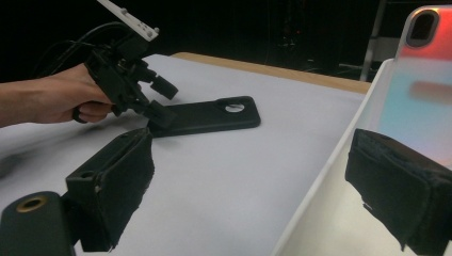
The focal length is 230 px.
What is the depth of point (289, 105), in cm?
36.6
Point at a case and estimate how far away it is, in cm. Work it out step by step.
Pixel: (208, 114)
Edges: (148, 122), (257, 111)
Size in pixels = √((257 - 148)² + (122 - 111)²) = 110 px
Physical size ≈ 16.2 cm
Depth = focal length × physical size / size in pixels = 230 × 16.2 / 110 = 33.9 cm
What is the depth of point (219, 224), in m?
0.21
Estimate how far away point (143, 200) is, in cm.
23.6
